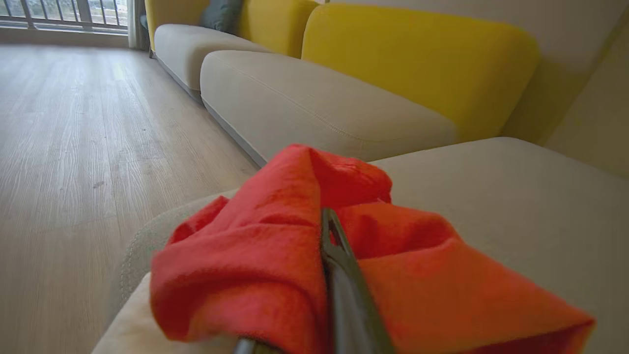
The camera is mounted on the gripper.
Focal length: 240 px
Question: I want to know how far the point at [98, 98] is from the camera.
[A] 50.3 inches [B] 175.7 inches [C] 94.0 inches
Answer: A

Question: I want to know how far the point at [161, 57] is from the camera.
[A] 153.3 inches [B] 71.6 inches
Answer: B

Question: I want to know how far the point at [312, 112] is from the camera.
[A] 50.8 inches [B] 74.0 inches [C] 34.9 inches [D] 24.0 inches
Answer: D

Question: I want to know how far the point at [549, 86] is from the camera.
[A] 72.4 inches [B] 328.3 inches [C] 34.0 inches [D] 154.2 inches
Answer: C

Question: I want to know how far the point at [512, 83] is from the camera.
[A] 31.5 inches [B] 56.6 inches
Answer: A

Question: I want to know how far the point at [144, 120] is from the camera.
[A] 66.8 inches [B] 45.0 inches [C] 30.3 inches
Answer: B

